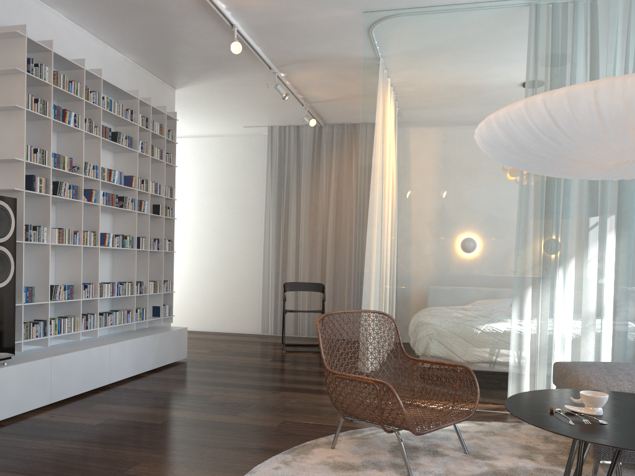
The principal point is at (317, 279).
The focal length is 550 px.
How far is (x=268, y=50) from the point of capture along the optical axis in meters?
4.66

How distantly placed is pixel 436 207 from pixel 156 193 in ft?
8.71

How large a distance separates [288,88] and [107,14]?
201 cm

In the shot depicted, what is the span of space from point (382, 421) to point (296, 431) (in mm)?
799

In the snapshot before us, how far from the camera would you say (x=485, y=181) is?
374cm

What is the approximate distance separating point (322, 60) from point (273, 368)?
2.82 metres

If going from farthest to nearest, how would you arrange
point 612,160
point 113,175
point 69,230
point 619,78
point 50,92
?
point 113,175 → point 69,230 → point 50,92 → point 612,160 → point 619,78

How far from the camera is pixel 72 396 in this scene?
3.87m

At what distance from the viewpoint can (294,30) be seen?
13.9ft

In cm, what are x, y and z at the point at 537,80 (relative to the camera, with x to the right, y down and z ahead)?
(146, -132, 365)

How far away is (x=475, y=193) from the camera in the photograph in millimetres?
3753

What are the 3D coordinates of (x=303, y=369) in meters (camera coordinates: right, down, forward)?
(-0.13, 0.84, 5.11)

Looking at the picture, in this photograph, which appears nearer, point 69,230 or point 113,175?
point 69,230

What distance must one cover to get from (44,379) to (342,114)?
449 centimetres

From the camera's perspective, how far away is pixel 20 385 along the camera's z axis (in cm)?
332

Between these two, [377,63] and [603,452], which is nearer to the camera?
[603,452]

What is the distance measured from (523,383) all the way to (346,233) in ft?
12.0

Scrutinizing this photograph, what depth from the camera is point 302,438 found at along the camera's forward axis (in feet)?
10.1

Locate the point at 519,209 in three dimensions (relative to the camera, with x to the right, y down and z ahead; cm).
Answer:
(136, -47, 369)

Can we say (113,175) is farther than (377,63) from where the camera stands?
Yes

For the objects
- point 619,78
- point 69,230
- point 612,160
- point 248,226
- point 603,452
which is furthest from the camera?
point 248,226

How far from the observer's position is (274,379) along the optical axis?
4.66 meters

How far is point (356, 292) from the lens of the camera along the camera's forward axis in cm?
396
